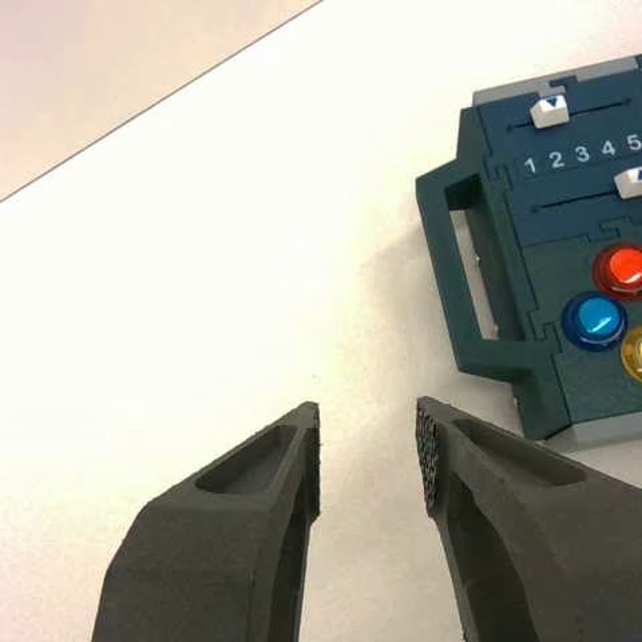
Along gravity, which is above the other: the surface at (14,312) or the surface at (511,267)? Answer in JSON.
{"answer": "surface at (511,267)"}
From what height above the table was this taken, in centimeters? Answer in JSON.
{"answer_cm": 39.4}
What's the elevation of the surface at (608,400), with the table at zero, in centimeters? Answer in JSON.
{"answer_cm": 8.6}
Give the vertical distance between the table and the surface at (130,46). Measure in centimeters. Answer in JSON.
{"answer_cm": 6.0}
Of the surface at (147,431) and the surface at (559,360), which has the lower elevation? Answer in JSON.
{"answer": "surface at (147,431)"}
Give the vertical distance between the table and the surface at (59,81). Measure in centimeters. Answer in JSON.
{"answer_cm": 6.6}
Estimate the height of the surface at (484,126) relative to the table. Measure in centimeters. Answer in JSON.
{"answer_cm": 8.7}
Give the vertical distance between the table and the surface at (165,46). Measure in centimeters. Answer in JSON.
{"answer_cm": 4.3}
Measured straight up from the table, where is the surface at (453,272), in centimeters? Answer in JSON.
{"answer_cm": 8.5}
